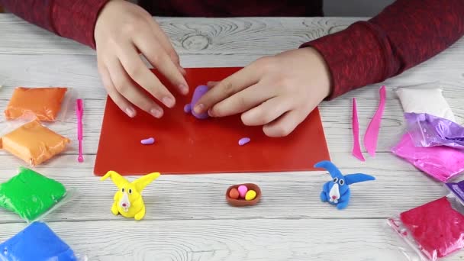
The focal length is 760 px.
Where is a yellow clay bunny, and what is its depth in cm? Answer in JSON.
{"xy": [130, 194], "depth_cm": 77.7}
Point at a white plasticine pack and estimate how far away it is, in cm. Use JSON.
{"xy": [425, 100], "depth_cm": 91.9}
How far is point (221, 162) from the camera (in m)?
0.848
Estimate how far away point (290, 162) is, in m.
0.851
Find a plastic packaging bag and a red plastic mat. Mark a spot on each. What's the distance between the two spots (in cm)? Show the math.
Plastic packaging bag: at (40, 103), depth ≈ 89.6 cm
Red plastic mat: at (201, 139), depth ≈ 87.7 cm
Difference across the image ≈ 19.5 cm
Depth difference = 89.6 - 87.7 = 1.9 cm
Straight-line distance = √(difference across the image² + depth difference²) = √(19.5² + 1.9²) = 19.6 cm
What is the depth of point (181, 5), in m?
1.149
